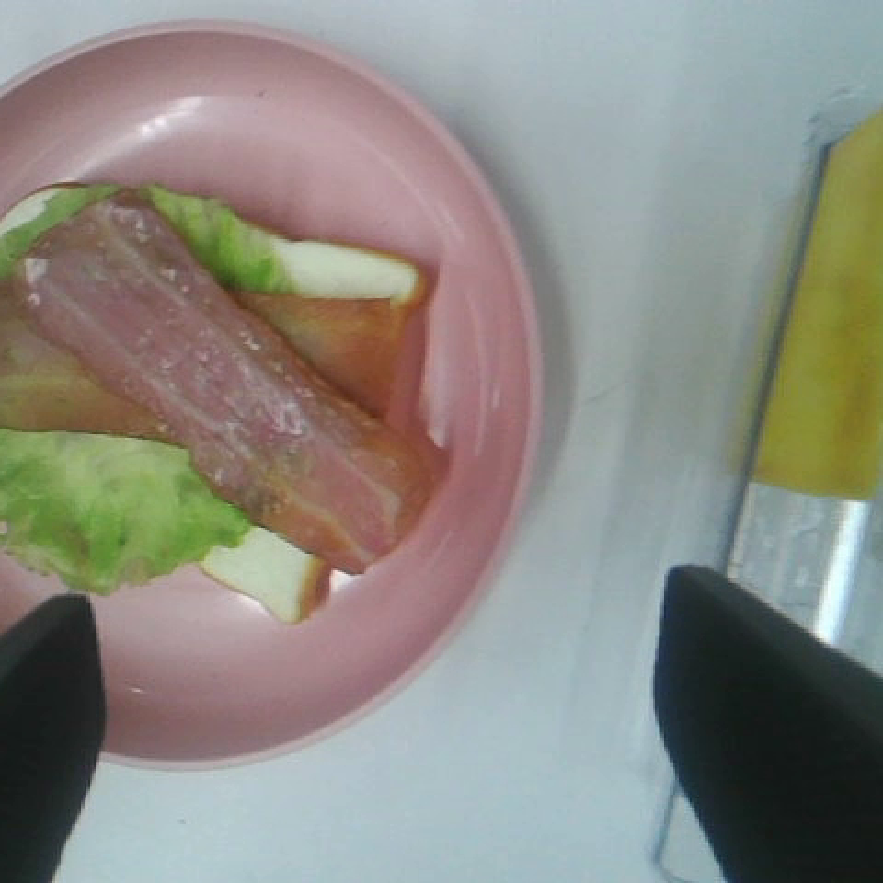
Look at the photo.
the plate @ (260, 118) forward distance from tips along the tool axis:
18.9 centimeters.
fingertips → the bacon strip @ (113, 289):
16.7 centimeters.
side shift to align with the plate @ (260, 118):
Left by 2.6 centimeters.
